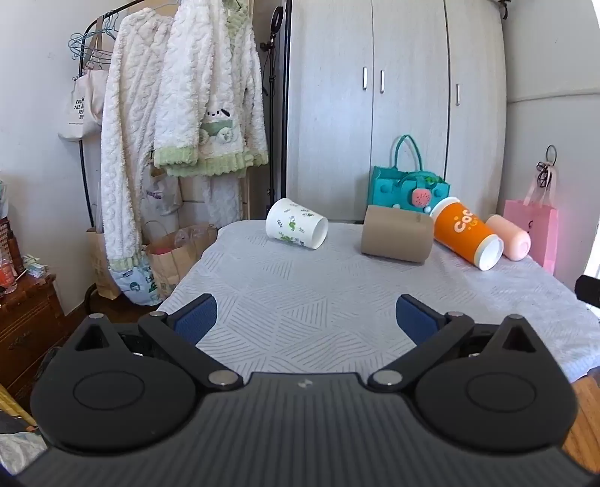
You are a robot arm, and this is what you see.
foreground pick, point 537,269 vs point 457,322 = Point 457,322.
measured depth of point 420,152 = 1078 mm.
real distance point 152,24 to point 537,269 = 1252 mm.
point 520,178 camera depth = 978 mm.
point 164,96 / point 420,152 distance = 983 mm.
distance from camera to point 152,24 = 649 mm.
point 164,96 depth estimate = 604 mm.
